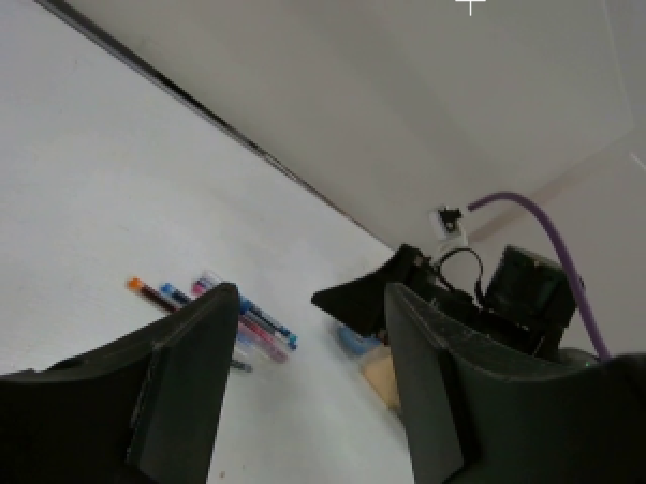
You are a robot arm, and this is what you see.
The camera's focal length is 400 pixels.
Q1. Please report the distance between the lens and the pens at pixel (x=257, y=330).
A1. 0.453 m.

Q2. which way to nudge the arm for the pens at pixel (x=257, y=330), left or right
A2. Left, I think.

